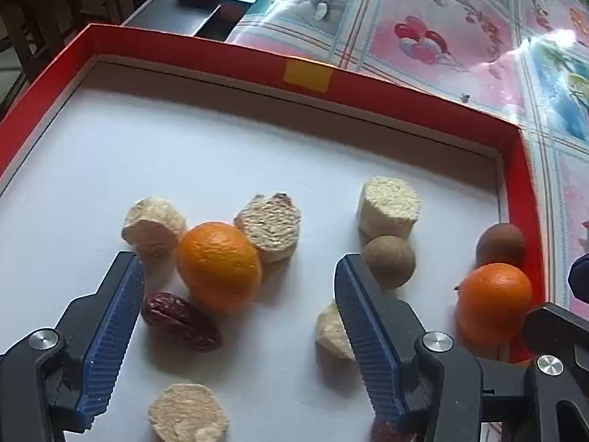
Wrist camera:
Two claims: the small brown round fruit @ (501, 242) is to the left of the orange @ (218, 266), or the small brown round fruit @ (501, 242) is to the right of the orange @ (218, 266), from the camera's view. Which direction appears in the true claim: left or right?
right
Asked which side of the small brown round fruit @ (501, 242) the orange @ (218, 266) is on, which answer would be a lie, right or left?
right
